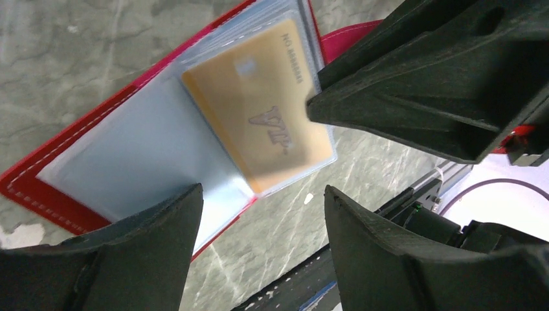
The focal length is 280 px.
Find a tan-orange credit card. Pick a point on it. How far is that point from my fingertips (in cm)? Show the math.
Where the fingertips would meet: pixel (262, 190), depth ≈ 14.9 cm
Tan-orange credit card: pixel (250, 87), depth ≈ 13.3 cm
Forward = object depth - fingertip depth = 13.3 - 14.9 = -1.6 cm
Right of the fingertips ≈ -0.5 cm
Down from the fingertips ≈ -5.1 cm
Straight-line distance = √(forward² + right² + down²) = √((-1.6)² + (-0.5)² + (-5.1)²) = 5.4 cm
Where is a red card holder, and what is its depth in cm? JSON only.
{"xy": [23, 188], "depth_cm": 10.4}
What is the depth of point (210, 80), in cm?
12.2
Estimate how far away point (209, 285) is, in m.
0.193
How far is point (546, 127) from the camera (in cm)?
11.1
